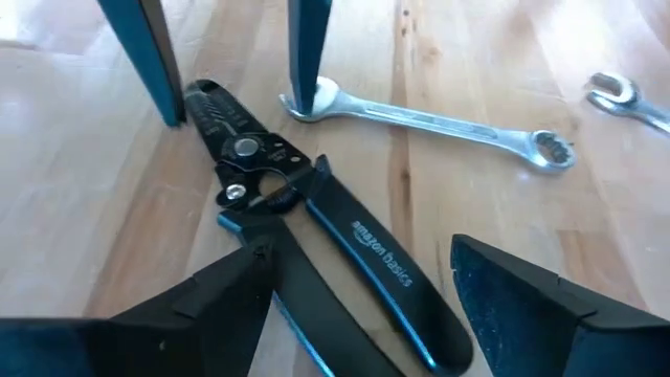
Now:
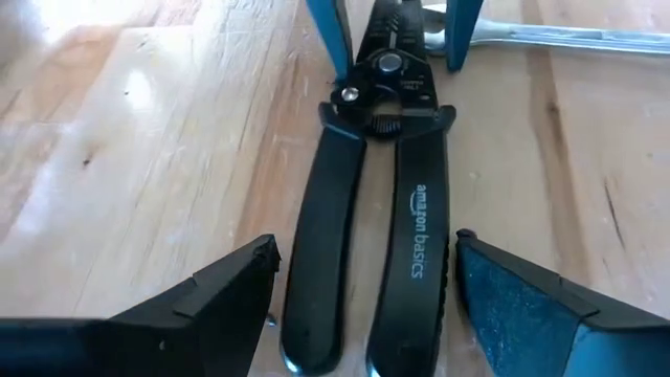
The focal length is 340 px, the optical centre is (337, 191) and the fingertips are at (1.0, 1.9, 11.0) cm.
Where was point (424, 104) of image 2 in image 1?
[300, 164]
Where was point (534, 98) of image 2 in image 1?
[391, 164]
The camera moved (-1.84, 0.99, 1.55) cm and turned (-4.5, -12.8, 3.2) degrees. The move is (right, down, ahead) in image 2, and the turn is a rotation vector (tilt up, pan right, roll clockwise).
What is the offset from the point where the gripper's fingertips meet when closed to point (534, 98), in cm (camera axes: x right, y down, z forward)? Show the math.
In image 1: (391, 164)
Lens distortion: small
With the camera's turn undone = (391, 164) rotated by (4.5, 12.8, -3.2) degrees = (472, 129)
Shift in x = 472 - 534 = -62 px
Pixels from centre = 472 - 337 = 135 px
Depth = (focal length · move right - pixels from centre · move ahead) / shift = (340 · (-1.84) - 135 · 1.55) / (-62) = (-625.6 - 209.25) / (-62) = -834.85 / (-62) = 13.5 cm
Right of the camera = (x - centre x) · depth / focal length = (534 - 337) · 13.5 / 340 = 7.8 cm
Down from the camera = (y - centre y) · depth / focal length = (98 - 191) · 13.5 / 340 = -3.7 cm
From the fingertips = (right, down, depth) - fingertips = (7.8, -3.7, 13.5) - (1.0, 1.9, 11.0) = (6.8, -5.6, 2.5) cm
Is that point where the fingertips would close? no
